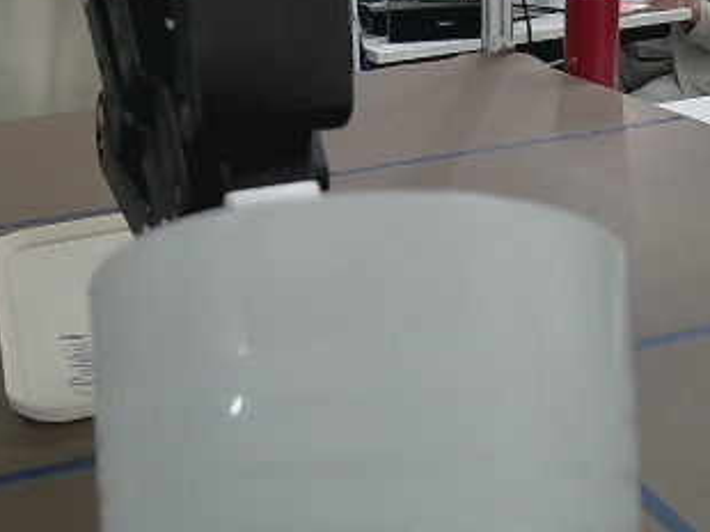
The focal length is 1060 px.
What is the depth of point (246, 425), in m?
0.125
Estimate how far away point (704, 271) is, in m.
0.713
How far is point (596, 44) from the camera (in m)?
1.280
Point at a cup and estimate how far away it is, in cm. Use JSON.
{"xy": [369, 413], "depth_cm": 12.2}
